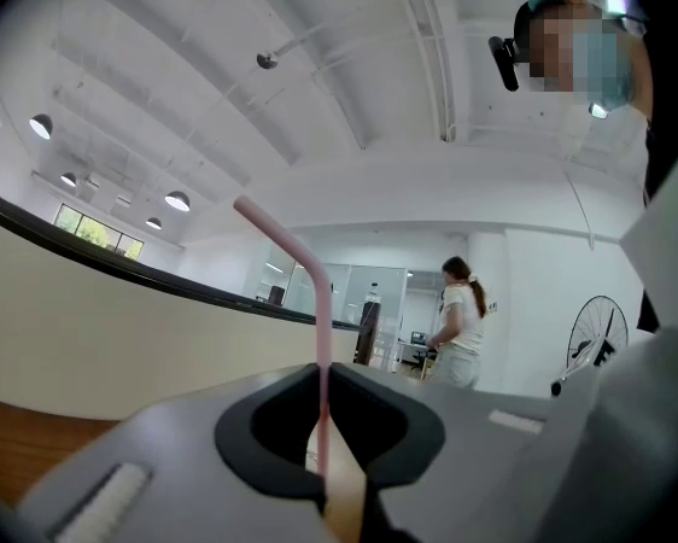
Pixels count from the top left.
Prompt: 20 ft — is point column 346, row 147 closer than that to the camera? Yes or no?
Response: Yes.

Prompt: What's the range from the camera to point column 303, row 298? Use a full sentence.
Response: The range from the camera to point column 303, row 298 is 14.8 ft.

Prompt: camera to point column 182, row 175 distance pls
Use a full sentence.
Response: The range from the camera to point column 182, row 175 is 10.7 ft.

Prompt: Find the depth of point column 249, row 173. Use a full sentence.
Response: In camera coordinates, point column 249, row 173 has a depth of 11.8 ft.

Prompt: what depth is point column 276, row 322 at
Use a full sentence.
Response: Point column 276, row 322 has a depth from the camera of 1.7 ft.

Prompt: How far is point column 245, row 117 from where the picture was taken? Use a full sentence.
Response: Measured from the camera, point column 245, row 117 is 7.4 ft away.

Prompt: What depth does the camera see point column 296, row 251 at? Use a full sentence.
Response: Point column 296, row 251 is at a depth of 0.3 ft.

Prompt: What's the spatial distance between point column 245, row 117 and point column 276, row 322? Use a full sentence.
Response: Measured point to point, point column 245, row 117 and point column 276, row 322 are 11.4 ft apart.

